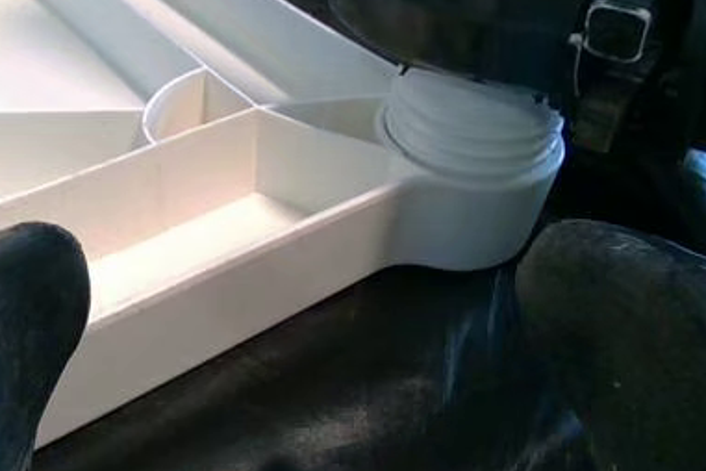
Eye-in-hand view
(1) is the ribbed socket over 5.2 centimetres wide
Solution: no
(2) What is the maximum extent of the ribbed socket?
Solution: around 4.7 centimetres
